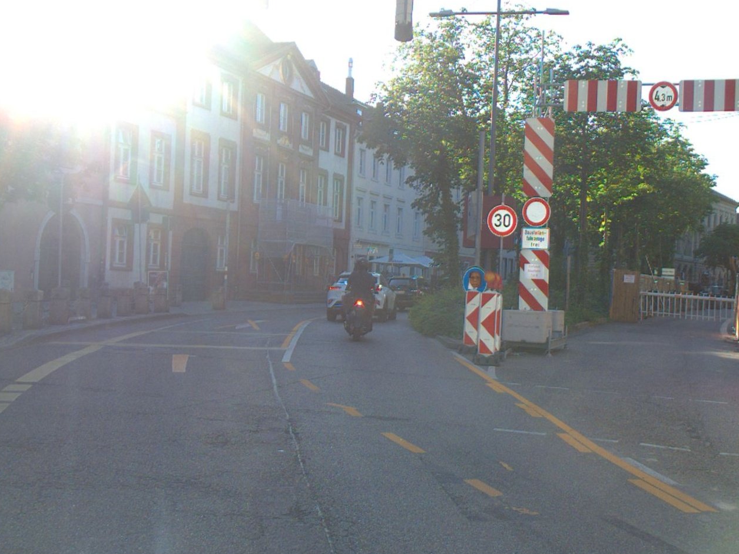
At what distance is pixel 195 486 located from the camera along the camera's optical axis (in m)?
6.42

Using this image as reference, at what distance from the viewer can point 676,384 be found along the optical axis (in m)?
13.6

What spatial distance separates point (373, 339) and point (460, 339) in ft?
6.25

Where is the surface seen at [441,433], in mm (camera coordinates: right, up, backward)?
(657, -1364, -8671)

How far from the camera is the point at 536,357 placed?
56.8ft

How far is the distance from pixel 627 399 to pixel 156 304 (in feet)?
66.3

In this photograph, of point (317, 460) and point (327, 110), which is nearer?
point (317, 460)

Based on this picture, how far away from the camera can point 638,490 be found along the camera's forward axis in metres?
6.63

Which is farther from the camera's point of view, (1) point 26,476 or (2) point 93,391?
(2) point 93,391

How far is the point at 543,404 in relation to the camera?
10750 millimetres

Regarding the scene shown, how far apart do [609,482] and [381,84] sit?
98.1ft

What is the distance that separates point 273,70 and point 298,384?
39938 millimetres

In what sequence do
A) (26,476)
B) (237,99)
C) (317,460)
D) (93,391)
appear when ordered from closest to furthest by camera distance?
(26,476)
(317,460)
(93,391)
(237,99)

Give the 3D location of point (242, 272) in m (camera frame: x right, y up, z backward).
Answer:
(-6.24, 0.19, -47.34)

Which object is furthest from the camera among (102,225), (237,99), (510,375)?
(237,99)

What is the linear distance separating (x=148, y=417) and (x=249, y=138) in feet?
129

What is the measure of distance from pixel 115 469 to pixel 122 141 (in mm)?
33674

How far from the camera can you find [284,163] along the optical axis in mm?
51802

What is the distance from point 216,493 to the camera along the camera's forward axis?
618 centimetres

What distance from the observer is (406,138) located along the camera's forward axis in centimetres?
3503

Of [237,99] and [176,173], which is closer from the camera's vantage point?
[176,173]

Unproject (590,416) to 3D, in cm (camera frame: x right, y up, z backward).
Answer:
(239, -144, -1019)

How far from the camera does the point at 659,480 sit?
22.9ft
